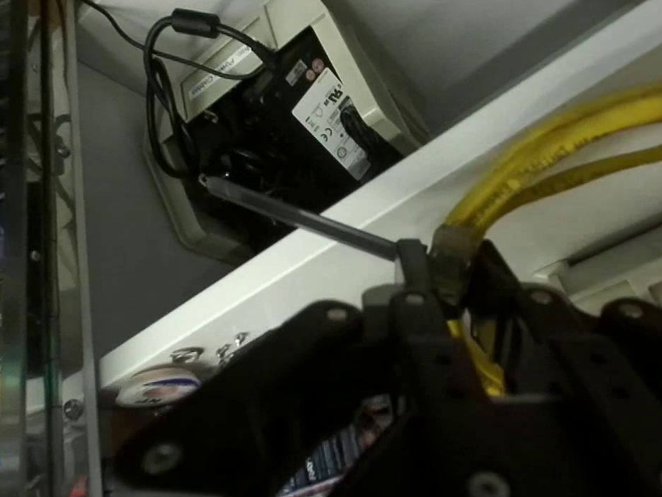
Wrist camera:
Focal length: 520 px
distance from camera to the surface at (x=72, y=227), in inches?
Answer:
14.4
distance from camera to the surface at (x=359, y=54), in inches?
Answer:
18.5
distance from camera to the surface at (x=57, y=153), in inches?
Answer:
15.2
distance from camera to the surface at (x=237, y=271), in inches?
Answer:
10.4
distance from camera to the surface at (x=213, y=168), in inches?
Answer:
20.6
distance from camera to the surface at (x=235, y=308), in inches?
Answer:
10.4
